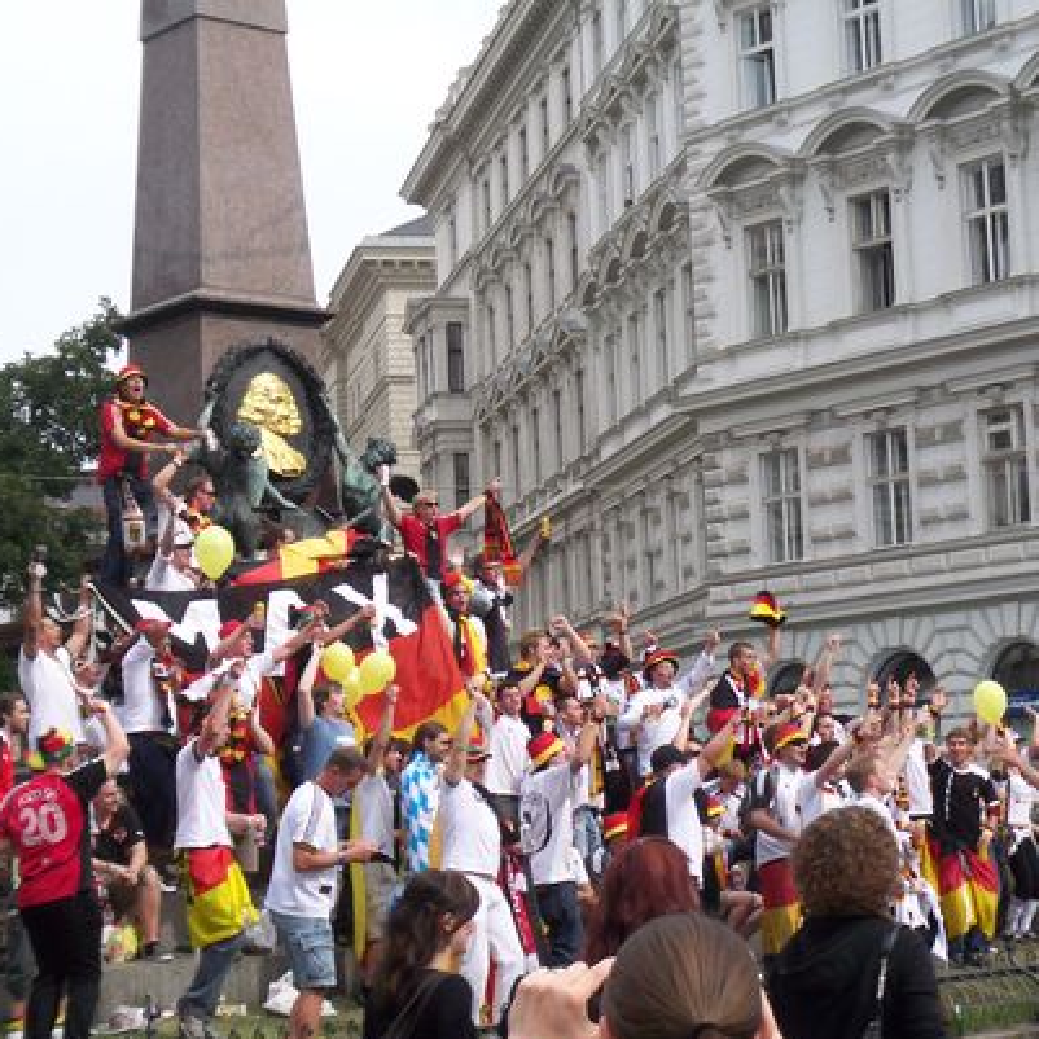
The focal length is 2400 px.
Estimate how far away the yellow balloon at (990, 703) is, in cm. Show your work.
Edges: (990, 679), (990, 727)
Actual span ≈ 34.6 cm
Apparent span = 727 - 679 = 48 px
Distance = focal length * actual span / apparent span = 2400 * 34.6 / 48 = 1730.0 cm
